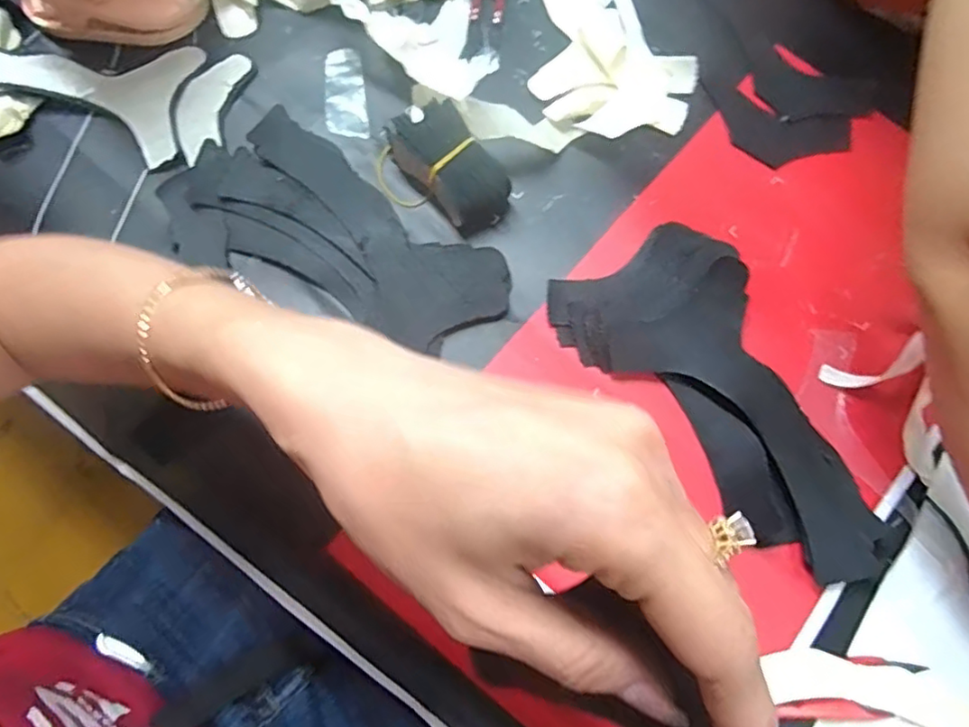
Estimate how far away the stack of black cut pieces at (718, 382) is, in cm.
34.6
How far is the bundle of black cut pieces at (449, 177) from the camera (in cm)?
37.7
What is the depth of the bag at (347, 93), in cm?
40.8
